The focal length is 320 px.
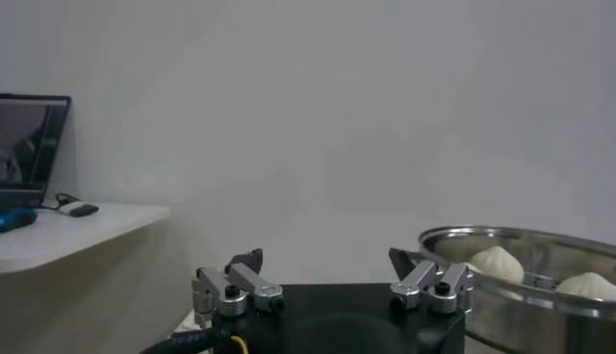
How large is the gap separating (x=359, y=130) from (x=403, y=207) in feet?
0.643

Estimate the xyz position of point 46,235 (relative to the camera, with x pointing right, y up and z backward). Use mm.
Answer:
(-382, -77, -460)

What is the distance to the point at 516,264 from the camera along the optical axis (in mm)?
439

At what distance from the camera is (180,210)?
74.0 cm

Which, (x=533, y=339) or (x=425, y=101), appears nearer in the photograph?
(x=533, y=339)

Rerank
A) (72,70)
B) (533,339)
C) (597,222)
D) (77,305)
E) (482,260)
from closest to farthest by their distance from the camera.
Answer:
1. (533,339)
2. (482,260)
3. (597,222)
4. (72,70)
5. (77,305)

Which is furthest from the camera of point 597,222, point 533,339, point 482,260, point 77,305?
point 77,305

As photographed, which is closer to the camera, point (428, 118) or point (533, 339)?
point (533, 339)

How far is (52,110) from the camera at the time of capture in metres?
0.730

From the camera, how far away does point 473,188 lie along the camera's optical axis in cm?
68.8

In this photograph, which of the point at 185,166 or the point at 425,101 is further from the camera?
the point at 185,166

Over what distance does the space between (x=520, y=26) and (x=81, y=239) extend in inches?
35.01

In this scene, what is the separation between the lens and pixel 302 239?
2.384 ft

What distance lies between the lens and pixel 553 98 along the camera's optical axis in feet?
2.162

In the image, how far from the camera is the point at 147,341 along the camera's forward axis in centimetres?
77.8

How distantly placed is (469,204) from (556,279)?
0.229 m

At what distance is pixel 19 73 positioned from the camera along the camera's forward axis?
74.0 cm

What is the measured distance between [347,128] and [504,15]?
1.295 ft

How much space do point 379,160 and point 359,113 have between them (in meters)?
0.112

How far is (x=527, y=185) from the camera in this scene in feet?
2.228

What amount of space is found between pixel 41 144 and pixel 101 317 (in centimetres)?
43.6

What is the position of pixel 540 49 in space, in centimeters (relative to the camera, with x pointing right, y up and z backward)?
(48.2, 27.5, -65.2)

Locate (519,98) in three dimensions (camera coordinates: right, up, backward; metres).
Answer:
(0.445, 0.176, -0.664)
